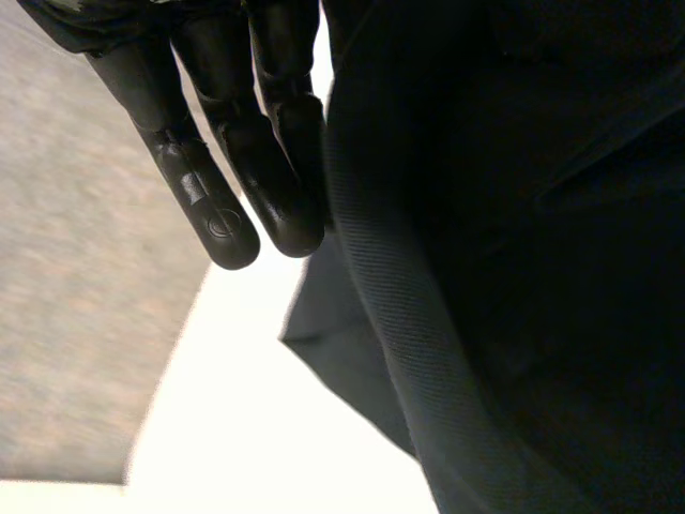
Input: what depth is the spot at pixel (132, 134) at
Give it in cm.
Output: 58.9cm
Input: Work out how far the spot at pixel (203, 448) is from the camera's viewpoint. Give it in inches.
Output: 18.6in
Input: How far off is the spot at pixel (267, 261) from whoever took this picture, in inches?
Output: 20.9in
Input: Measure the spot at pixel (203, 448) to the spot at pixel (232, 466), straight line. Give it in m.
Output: 0.077m
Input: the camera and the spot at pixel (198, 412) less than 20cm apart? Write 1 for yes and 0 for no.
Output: 0
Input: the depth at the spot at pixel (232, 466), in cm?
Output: 41.2cm
